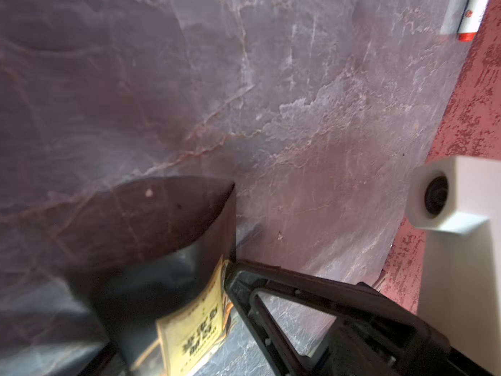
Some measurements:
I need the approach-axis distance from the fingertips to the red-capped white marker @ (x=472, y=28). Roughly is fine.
The red-capped white marker @ (x=472, y=28): 25 cm.
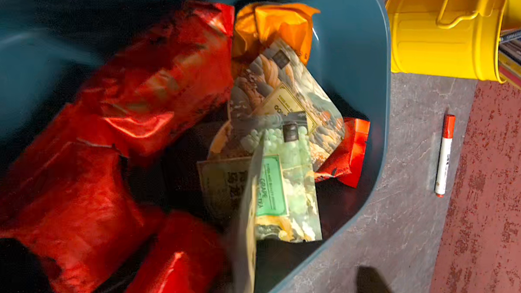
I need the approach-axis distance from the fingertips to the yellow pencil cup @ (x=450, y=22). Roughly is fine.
The yellow pencil cup @ (x=450, y=22): 21 cm.
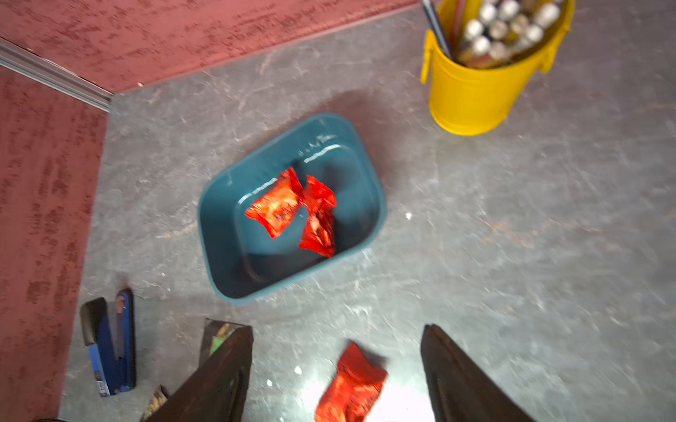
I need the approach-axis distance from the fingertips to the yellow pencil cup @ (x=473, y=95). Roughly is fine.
The yellow pencil cup @ (x=473, y=95): 18 cm.
